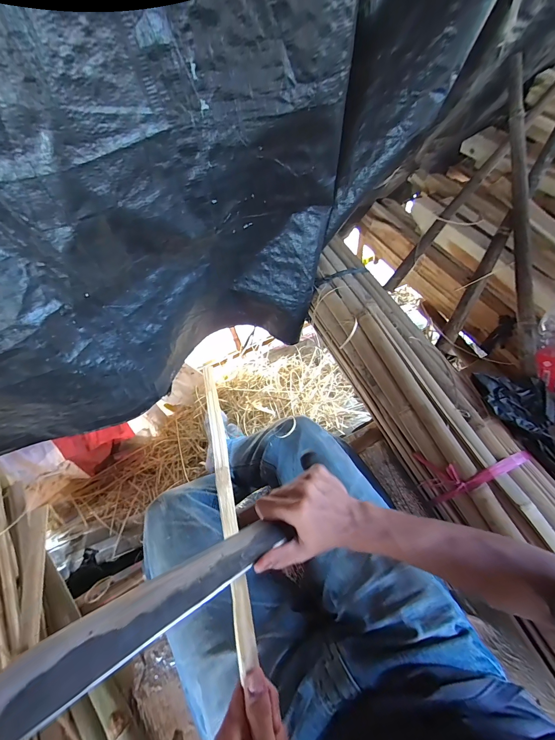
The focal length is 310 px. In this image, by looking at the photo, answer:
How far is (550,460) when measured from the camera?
52.0 centimetres

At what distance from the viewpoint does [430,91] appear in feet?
1.516

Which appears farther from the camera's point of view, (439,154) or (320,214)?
(439,154)

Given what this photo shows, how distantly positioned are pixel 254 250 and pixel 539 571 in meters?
0.685

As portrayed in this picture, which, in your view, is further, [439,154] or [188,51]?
[439,154]

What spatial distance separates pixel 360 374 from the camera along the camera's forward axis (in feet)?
2.155

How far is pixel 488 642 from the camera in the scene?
495 millimetres

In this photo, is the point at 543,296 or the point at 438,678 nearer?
the point at 438,678

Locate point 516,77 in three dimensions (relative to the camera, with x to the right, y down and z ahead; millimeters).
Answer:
(514, -629, 667)

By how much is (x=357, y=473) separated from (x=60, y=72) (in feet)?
2.133

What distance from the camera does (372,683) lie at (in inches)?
13.65

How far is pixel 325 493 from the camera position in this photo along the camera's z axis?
374 mm

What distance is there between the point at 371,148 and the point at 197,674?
832 mm

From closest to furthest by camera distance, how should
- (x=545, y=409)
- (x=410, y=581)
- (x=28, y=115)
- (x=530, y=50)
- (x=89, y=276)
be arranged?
(x=28, y=115)
(x=410, y=581)
(x=89, y=276)
(x=545, y=409)
(x=530, y=50)

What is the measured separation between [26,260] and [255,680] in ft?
1.851

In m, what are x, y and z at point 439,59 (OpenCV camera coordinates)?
(0.229, -0.441, 0.439)

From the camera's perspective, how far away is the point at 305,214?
24.26 inches

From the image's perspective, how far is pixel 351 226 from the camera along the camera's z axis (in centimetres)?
94.7

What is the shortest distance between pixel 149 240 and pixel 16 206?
17.7cm

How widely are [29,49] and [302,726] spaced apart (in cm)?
73.8

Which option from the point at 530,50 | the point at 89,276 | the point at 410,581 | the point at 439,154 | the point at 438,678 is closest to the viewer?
the point at 438,678

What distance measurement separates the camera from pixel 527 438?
53.5cm

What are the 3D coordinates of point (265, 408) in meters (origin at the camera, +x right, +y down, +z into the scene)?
(-0.046, 0.147, 1.178)
